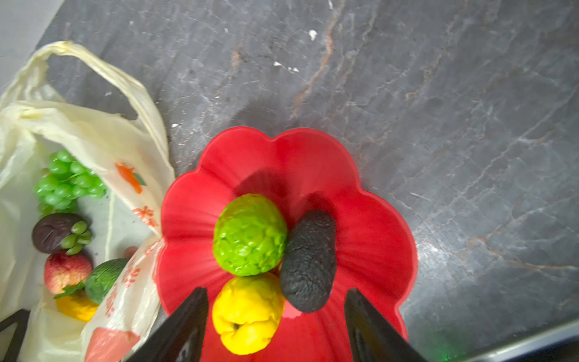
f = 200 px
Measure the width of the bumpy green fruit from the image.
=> 6.6 centimetres
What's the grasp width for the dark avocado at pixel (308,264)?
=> 4.6 centimetres
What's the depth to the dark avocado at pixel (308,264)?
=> 17.1 centimetres
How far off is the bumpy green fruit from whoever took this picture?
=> 16.8 centimetres
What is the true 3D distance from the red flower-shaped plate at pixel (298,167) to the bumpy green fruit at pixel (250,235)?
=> 8.0 centimetres
